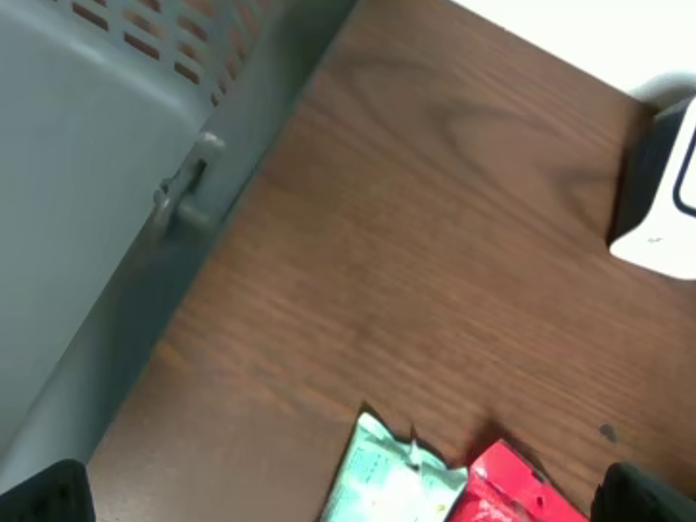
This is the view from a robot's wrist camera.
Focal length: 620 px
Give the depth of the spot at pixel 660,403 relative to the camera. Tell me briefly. The estimated depth of the spot at pixel 660,403 from the camera is 486 millimetres.
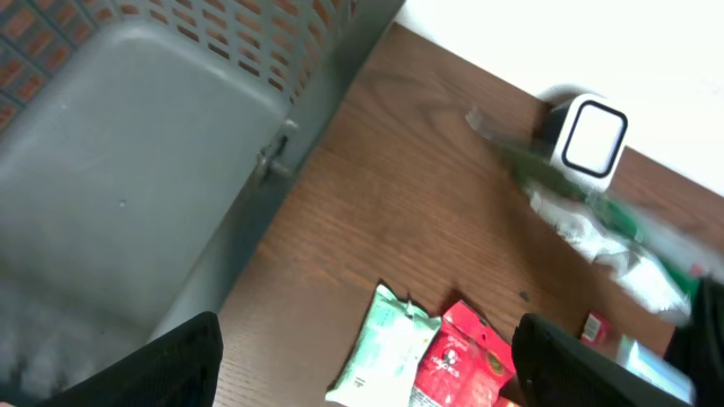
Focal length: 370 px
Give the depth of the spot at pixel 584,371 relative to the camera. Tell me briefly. The estimated depth of the spot at pixel 584,371 from the camera is 66 millimetres.
